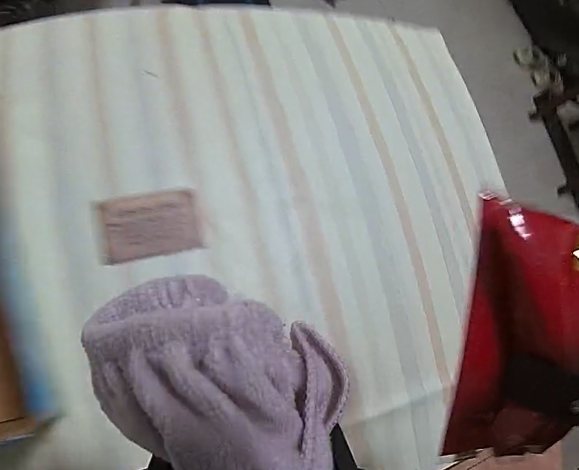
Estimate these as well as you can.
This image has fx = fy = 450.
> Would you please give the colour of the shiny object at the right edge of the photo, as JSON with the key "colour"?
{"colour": "red"}
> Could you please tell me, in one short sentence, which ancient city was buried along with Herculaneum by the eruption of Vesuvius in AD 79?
Pompeii was buried along with Herculaneum.
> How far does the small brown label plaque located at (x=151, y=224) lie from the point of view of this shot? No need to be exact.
About 293 millimeters.
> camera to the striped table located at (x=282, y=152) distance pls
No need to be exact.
Roughly 349 millimeters from the viewpoint.
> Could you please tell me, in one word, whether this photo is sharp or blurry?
Blurry
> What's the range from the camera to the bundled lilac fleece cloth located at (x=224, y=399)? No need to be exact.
The depth is 81 millimeters.
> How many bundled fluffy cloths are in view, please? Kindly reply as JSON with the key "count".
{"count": 1}
